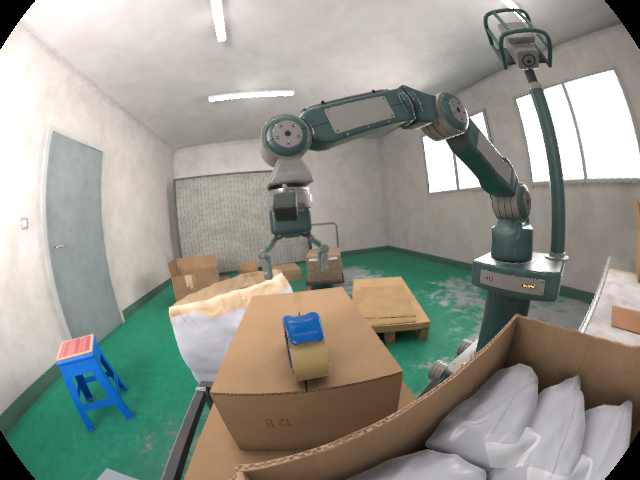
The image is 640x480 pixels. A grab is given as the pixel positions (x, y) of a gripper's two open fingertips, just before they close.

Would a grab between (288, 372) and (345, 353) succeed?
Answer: No

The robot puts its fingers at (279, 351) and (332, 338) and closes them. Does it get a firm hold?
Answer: Yes

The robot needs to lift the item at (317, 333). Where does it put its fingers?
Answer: [[280, 344], [330, 336]]

